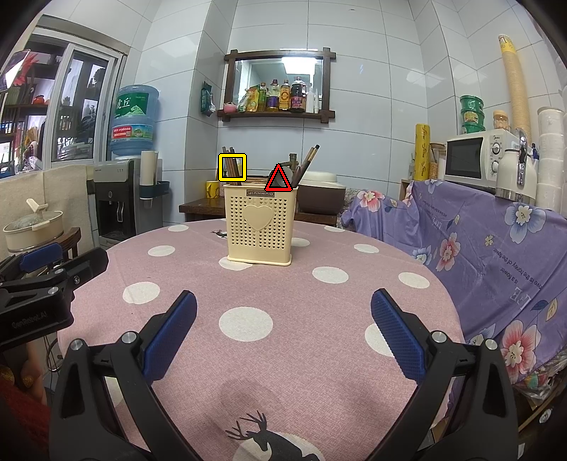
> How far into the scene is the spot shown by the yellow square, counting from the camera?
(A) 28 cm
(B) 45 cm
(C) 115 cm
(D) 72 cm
B
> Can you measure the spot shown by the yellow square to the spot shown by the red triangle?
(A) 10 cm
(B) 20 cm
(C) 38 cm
A
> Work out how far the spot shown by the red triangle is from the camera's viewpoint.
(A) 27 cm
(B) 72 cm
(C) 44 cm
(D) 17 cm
C
